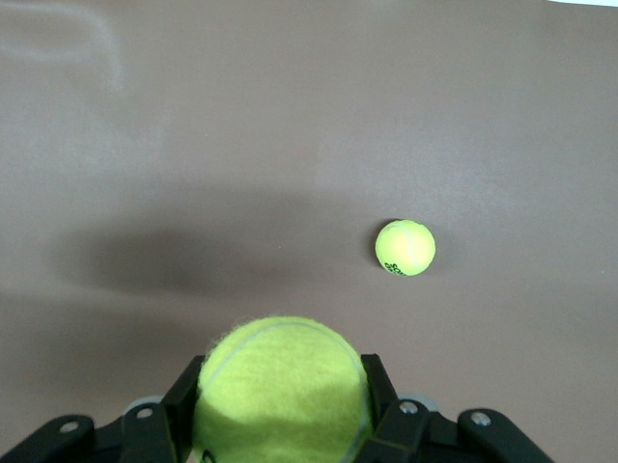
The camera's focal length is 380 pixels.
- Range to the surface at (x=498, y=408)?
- roughly 481 mm
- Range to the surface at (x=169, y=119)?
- roughly 490 mm
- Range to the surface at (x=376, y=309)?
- roughly 486 mm
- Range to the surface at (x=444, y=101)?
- roughly 449 mm
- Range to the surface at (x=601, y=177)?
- roughly 438 mm
